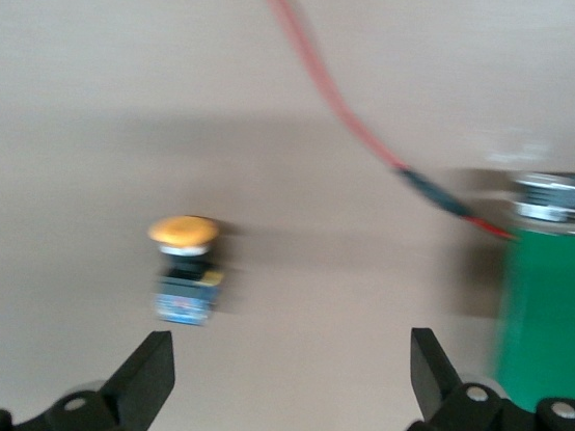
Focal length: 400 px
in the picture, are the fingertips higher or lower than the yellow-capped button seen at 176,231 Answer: lower
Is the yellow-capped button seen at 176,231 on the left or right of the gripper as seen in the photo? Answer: left
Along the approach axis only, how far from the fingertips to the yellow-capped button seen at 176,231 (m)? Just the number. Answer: 0.126
